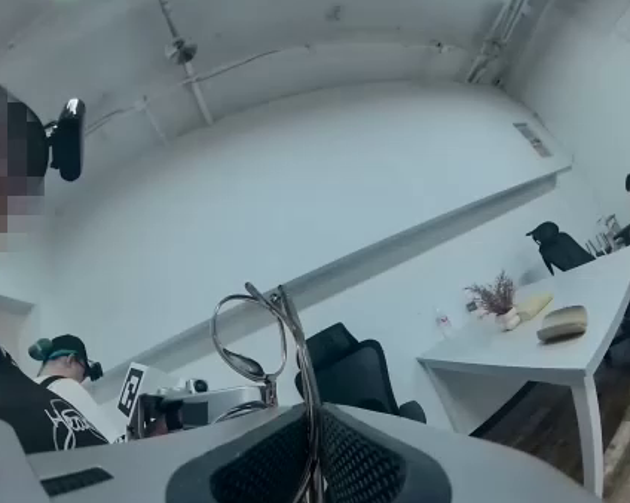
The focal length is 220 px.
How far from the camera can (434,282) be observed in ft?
4.603

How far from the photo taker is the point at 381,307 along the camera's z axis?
1320 millimetres

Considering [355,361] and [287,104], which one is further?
[287,104]

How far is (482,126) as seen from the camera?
78.32 inches

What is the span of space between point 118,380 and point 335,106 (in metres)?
2.664

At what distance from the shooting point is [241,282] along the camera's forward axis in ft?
3.991

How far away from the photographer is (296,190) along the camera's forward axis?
1476 mm

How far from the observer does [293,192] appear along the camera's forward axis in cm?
147.1

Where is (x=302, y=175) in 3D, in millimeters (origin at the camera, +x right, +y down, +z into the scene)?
(-84, -514, 1529)

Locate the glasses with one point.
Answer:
(253, 337)

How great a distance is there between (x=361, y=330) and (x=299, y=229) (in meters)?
0.712

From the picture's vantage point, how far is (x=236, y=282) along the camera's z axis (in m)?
1.216

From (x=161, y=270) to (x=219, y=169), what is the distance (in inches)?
31.41

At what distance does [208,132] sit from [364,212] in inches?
55.57

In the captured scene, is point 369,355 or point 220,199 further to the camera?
point 220,199

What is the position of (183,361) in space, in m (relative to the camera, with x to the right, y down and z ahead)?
(-0.800, 0.629, 1.126)

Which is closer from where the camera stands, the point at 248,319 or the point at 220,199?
the point at 248,319

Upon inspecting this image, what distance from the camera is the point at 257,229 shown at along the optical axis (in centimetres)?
135.4
